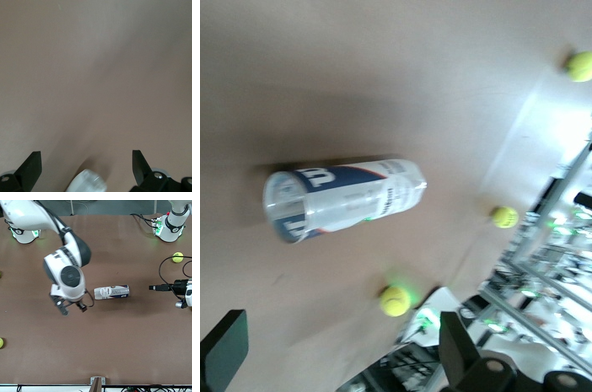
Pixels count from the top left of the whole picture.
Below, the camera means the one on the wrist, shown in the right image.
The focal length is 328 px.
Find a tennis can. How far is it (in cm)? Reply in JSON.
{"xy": [343, 198], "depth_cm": 34.4}
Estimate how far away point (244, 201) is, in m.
0.33
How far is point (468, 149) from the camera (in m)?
0.66
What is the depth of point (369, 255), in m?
0.59
